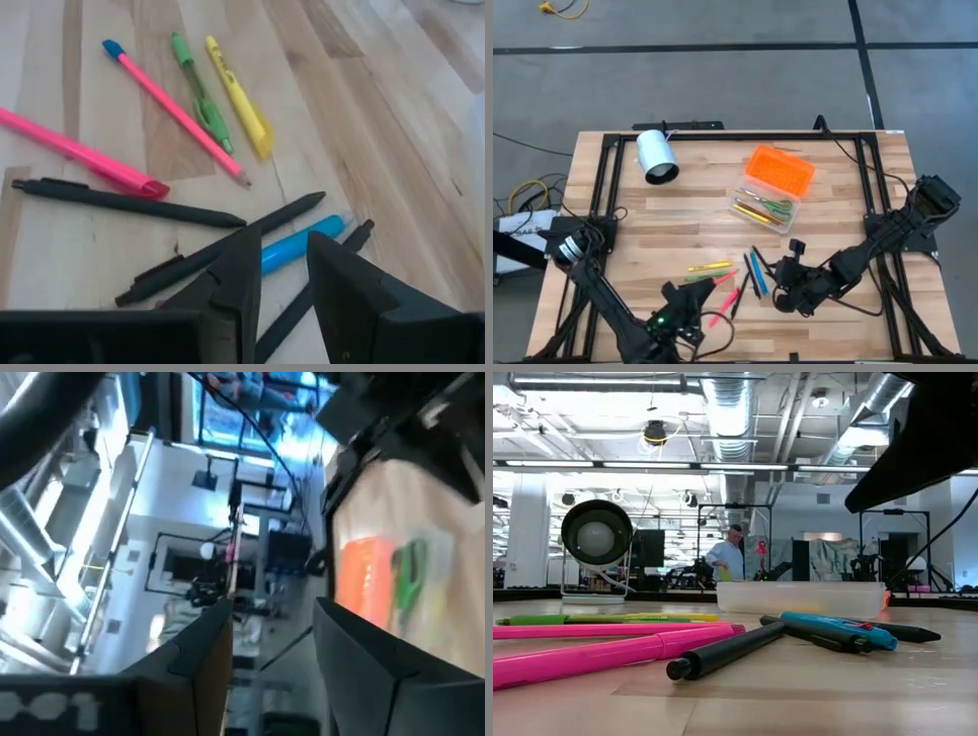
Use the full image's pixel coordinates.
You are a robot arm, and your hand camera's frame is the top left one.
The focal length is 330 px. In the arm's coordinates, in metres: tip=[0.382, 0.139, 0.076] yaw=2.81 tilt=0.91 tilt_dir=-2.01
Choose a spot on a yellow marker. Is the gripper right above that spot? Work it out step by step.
Yellow marker: at (239, 99)
Where the gripper would land: (249, 302)
Gap right in the image ≈ -0.010 m
Gap up in the image ≈ 0.153 m
Image right, in the arm's axes = (cos(yaw), sin(yaw)) = (cos(2.81), sin(2.81)) = (-0.946, 0.326)
Image up, in the arm's axes = (-sin(yaw), cos(yaw)) = (-0.326, -0.946)
Move = gap right × image right + gap up × image up = -0.010 × (-0.946, 0.326) + 0.153 × (-0.326, -0.946) = (-0.040, -0.148) m
Goal = tip + move = (0.382, 0.139) + (-0.040, -0.148) = (0.342, -0.009) m
Length of the move = √((-0.040)² + (-0.148)²) = 0.153 m
Lined up (within 0.02 m)? 0.153 ≥ 0.02, so no
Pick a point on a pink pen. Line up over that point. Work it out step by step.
Pink pen: at (79, 153)
Where the gripper would land: (249, 302)
Gap right in the image ≈ -0.114 m
Gap up in the image ≈ 0.088 m
Image right, in the arm's axes = (cos(yaw), sin(yaw)) = (cos(2.81), sin(2.81)) = (-0.946, 0.326)
Image up, in the arm's axes = (-sin(yaw), cos(yaw)) = (-0.326, -0.946)
Move = gap right × image right + gap up × image up = -0.114 × (-0.946, 0.326) + 0.088 × (-0.326, -0.946) = (0.079, -0.120) m
Goal = tip + move = (0.382, 0.139) + (0.079, -0.120) = (0.461, 0.019) m
Length of the move = √(0.079² + (-0.120)²) = 0.144 m
Already lined up (within 0.02 m)? 0.144 ≥ 0.02, so no
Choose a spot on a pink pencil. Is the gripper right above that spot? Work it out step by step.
Pink pencil: at (174, 105)
Where the gripper would land: (249, 302)
Gap right in the image ≈ -0.059 m
Gap up in the image ≈ 0.141 m
Image right, in the arm's axes = (cos(yaw), sin(yaw)) = (cos(2.81), sin(2.81)) = (-0.946, 0.326)
Image up, in the arm's axes = (-sin(yaw), cos(yaw)) = (-0.326, -0.946)
Move = gap right × image right + gap up × image up = -0.059 × (-0.946, 0.326) + 0.141 × (-0.326, -0.946) = (0.010, -0.153) m
Goal = tip + move = (0.382, 0.139) + (0.010, -0.153) = (0.392, -0.014) m
Length of the move = √(0.010² + (-0.153)²) = 0.153 m
Lined up (within 0.02 m)? 0.153 ≥ 0.02, so no
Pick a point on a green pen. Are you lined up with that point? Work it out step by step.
Green pen: at (199, 92)
Where the gripper would land: (249, 302)
Gap right in the image ≈ -0.042 m
Gap up in the image ≈ 0.160 m
Image right, in the arm's axes = (cos(yaw), sin(yaw)) = (cos(2.81), sin(2.81)) = (-0.946, 0.326)
Image up, in the arm's axes = (-sin(yaw), cos(yaw)) = (-0.326, -0.946)
Move = gap right × image right + gap up × image up = -0.042 × (-0.946, 0.326) + 0.160 × (-0.326, -0.946) = (-0.012, -0.165) m
Goal = tip + move = (0.382, 0.139) + (-0.012, -0.165) = (0.370, -0.026) m
Length of the move = √((-0.012)² + (-0.165)²) = 0.165 m
Lined up (within 0.02 m)? 0.165 ≥ 0.02, so no
